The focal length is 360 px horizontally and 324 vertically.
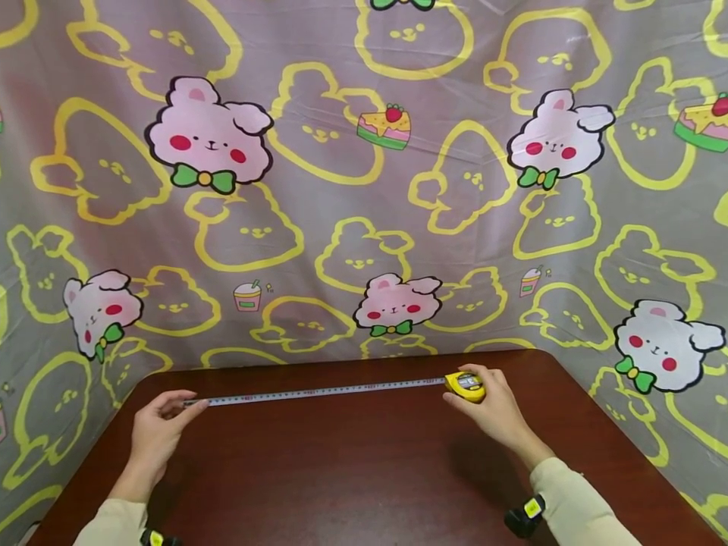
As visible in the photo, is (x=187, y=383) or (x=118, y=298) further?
(x=187, y=383)

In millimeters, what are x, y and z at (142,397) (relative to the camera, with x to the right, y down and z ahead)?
(-482, 301, 779)

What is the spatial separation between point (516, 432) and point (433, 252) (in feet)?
1.192

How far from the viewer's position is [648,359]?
63.0cm

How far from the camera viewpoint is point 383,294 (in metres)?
0.769

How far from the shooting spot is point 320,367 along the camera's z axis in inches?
35.11

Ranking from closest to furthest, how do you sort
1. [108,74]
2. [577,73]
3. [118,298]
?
[108,74]
[577,73]
[118,298]

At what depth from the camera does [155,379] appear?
0.840 metres

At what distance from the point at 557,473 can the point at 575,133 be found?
0.633 m

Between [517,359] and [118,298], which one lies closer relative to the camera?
[118,298]

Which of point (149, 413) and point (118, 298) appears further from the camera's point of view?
point (118, 298)

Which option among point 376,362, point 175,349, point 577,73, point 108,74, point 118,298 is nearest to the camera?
point 108,74

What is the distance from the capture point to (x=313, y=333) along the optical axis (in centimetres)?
80.9

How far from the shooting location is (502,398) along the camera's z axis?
0.534 metres

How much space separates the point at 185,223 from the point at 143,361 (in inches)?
16.70

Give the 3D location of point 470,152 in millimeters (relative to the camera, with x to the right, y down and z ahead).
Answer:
(191, -240, 641)

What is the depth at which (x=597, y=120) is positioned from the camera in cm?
64.7

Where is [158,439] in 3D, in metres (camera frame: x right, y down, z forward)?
(-0.288, 0.260, 0.503)

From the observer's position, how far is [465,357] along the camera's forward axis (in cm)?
93.4

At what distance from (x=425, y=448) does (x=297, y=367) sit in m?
0.378

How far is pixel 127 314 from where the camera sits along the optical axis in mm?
752

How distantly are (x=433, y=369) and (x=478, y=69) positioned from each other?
2.322 feet

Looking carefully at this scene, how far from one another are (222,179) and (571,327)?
2.672 feet
